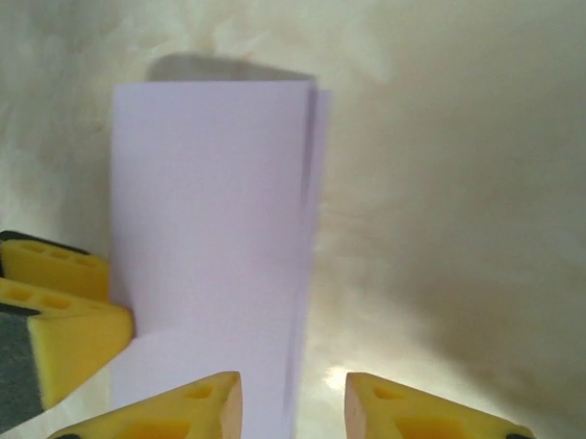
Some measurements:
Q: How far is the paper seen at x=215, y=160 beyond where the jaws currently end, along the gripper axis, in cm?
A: 8 cm.
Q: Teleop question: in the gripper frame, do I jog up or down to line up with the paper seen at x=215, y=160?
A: Up.
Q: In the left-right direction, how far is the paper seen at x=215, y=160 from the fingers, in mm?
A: 28 mm left.
